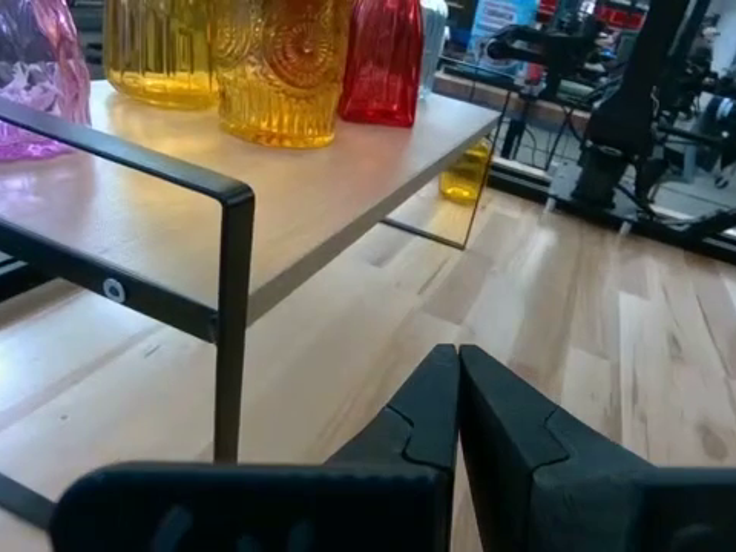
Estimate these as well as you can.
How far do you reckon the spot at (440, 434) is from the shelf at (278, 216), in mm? 136 millimeters
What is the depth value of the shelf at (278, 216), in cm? 18.7 centimeters
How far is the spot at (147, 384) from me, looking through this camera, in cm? 30.3 centimeters
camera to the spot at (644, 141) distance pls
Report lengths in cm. 60.3 centimeters
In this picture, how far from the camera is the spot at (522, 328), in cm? 41.6 centimeters
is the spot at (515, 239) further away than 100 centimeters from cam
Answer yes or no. no
